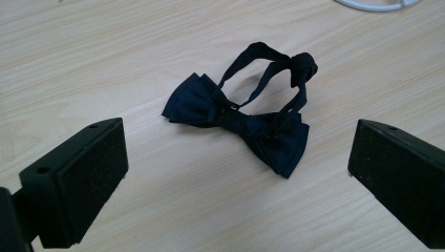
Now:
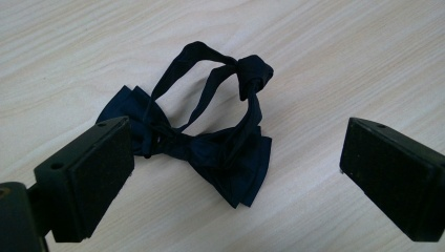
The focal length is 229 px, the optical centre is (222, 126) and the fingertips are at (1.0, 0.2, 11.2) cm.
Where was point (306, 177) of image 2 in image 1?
[337, 162]
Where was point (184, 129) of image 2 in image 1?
[241, 107]
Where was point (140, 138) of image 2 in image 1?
[205, 110]
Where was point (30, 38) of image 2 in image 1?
[126, 32]
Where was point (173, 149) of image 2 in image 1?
[231, 122]
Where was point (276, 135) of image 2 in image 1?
[313, 125]
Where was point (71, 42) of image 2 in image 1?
[155, 38]
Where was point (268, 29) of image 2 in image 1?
[311, 42]
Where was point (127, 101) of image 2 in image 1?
[195, 84]
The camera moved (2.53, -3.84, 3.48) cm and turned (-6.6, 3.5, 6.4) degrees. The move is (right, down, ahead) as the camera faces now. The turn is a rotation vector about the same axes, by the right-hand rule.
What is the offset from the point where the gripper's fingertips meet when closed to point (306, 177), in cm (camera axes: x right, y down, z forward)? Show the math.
Same point in image 1: (337, 162)
Lens distortion: small
With the camera's turn undone = (337, 162) rotated by (6.6, -3.5, -6.4) degrees = (321, 123)
Shift in y = 123 − 177 = -54 px
Pixels from centre = 123 − 126 = -3 px
Depth = (focal length × move down − pixels from centre × move ahead) / shift = (229 × (-3.84) − (-3) × 3.48) / (-54) = (-879.36 − (-10.44)) / (-54) = -868.92 / (-54) = 16.1 cm
Right of the camera = (x − centre x) × depth / focal length = (306 − 222) × 16.1 / 229 = 5.9 cm
Down from the camera = (y − centre y) × depth / focal length = (177 − 126) × 16.1 / 229 = 3.6 cm
Offset = (right, down, depth) − fingertips = (5.9, 3.6, 16.1) − (1.0, 0.2, 11.2) = (4.9, 3.4, 4.9) cm
Is that point where the fingertips would close? no
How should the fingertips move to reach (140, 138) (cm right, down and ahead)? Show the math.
Same point in image 1: (205, 110)
Lens distortion: small
With the camera's turn undone = (205, 110) rotated by (6.6, -3.5, -6.4) degrees = (187, 86)
Shift in y = 86 − 138 = -52 px
Pixels from centre = 86 − 126 = -40 px
Depth = (focal length × move down − pixels from centre × move ahead) / shift = (229 × (-3.84) − (-40) × 3.48) / (-52) = (-879.36 − (-139.2)) / (-52) = -740.16 / (-52) = 14.2 cm
Right of the camera = (x − centre x) × depth / focal length = (140 − 222) × 14.2 / 229 = -5.1 cm
Down from the camera = (y − centre y) × depth / focal length = (138 − 126) × 14.2 / 229 = 0.7 cm
Offset = (right, down, depth) − fingertips = (-5.1, 0.7, 14.2) − (1.0, 0.2, 11.2) = (-6.1, 0.5, 3.0) cm
Is that point where the fingertips would close? no
